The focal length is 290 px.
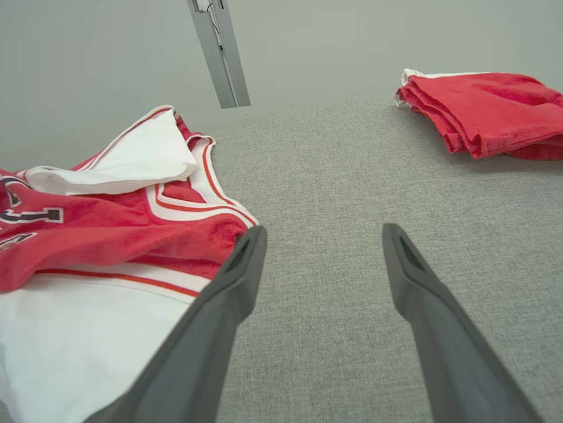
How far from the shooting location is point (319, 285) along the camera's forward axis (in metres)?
0.178

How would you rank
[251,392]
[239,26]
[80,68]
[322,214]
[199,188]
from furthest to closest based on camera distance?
1. [80,68]
2. [239,26]
3. [199,188]
4. [322,214]
5. [251,392]

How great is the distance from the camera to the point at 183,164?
0.873ft

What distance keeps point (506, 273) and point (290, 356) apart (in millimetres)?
138

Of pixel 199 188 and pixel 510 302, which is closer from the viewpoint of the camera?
pixel 510 302

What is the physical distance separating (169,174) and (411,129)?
0.241 m

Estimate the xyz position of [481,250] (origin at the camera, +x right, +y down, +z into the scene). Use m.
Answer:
(0.130, 0.026, 0.175)

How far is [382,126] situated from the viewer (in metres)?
0.308

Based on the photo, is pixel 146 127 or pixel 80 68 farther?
pixel 80 68

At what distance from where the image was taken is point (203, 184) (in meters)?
0.257

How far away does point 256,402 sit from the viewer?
0.144 meters

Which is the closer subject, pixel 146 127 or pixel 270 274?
pixel 270 274

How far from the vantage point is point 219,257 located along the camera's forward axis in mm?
184

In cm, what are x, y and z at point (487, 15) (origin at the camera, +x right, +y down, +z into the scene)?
(44.7, -42.9, 57.0)

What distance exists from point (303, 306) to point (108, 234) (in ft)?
0.421

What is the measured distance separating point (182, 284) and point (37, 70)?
828 millimetres

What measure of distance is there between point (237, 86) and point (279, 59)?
0.121 meters

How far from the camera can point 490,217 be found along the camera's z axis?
0.192 m

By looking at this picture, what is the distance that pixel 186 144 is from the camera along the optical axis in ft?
0.962

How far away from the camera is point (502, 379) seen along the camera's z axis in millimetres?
54

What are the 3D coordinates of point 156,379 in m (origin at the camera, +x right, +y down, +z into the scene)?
(-0.025, 0.033, 0.060)

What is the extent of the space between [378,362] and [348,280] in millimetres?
48

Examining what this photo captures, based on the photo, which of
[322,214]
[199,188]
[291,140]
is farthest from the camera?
[291,140]
